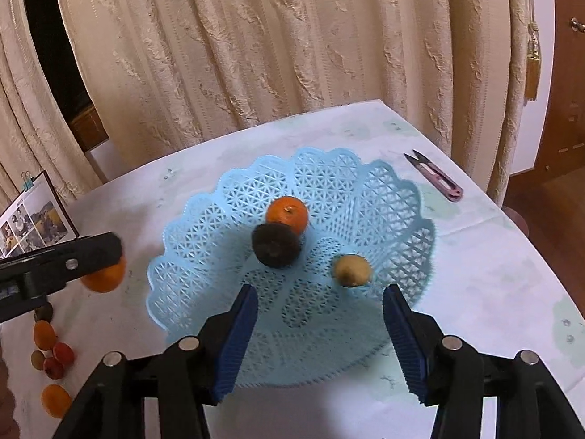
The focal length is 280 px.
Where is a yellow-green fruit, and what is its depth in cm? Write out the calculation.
Location: (351, 270)
Opposite edges: (333, 270), (372, 270)
Apparent size = 372 − 333 = 39 px
Physical size ≈ 2.8 cm
Distance = focal length × physical size ÷ apparent size = 280 × 2.8 ÷ 39 = 20.1 cm
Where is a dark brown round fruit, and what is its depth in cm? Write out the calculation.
Location: (275, 242)
Opposite edges: (276, 222), (276, 268)
Apparent size = 268 − 222 = 46 px
Physical size ≈ 3.7 cm
Distance = focal length × physical size ÷ apparent size = 280 × 3.7 ÷ 46 = 22.5 cm
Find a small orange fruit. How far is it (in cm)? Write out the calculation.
Location: (289, 212)
Opposite edges: (270, 204), (307, 221)
Apparent size = √((307 − 270)² + (221 − 204)²) = 41 px
Physical size ≈ 3.6 cm
Distance = focal length × physical size ÷ apparent size = 280 × 3.6 ÷ 41 = 24.6 cm
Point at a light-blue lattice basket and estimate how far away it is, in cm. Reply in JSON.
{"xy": [314, 329], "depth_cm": 18.6}
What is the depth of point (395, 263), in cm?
19.0
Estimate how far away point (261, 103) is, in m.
0.665
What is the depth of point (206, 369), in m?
0.067
